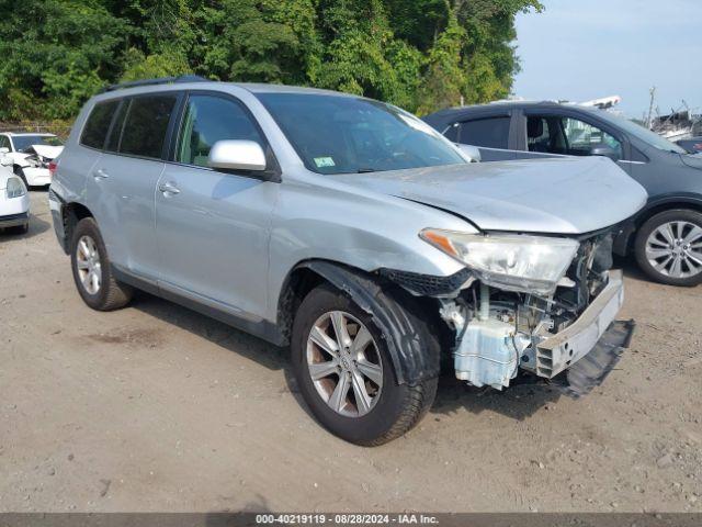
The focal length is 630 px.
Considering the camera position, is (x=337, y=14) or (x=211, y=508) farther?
(x=337, y=14)

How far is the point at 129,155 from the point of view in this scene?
471 centimetres

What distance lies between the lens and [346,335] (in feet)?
10.4

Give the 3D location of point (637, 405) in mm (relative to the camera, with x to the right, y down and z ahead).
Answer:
(1659, 822, 3641)

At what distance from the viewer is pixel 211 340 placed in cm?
471

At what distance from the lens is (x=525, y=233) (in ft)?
9.04

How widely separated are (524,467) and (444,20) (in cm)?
3502

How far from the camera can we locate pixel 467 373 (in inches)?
113

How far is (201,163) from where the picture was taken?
4.03 m

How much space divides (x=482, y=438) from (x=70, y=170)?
4.07 metres

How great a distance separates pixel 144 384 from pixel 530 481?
2.40m

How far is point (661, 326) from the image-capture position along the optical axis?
195 inches

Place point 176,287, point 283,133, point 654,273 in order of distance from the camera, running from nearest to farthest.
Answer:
1. point 283,133
2. point 176,287
3. point 654,273

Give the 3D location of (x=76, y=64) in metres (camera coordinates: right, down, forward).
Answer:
(-11.02, -7.98, 25.23)

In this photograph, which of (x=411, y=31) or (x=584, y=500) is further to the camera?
(x=411, y=31)

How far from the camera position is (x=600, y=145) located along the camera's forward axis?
6449 mm

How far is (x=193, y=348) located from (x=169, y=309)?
1026 mm

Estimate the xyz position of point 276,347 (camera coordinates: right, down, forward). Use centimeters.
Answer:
(-54, 61, 457)

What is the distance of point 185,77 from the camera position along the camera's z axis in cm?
491

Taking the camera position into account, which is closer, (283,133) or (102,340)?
(283,133)

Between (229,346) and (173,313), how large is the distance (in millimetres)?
1007

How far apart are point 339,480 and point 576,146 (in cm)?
508

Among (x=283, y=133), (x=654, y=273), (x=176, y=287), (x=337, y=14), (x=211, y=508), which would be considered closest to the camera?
(x=211, y=508)
